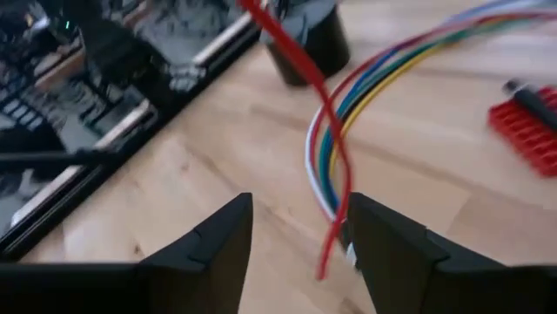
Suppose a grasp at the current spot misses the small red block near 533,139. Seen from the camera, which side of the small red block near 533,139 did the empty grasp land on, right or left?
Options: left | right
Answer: left
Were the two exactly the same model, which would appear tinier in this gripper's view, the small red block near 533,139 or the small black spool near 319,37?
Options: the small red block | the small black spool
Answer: the small black spool
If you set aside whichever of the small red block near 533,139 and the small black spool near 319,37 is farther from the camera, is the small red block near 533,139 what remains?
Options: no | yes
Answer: yes
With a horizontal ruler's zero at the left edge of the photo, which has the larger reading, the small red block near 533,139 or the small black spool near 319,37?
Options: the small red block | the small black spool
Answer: the small red block
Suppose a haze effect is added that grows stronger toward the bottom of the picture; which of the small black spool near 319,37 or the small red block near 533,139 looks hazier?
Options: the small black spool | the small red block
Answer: the small red block
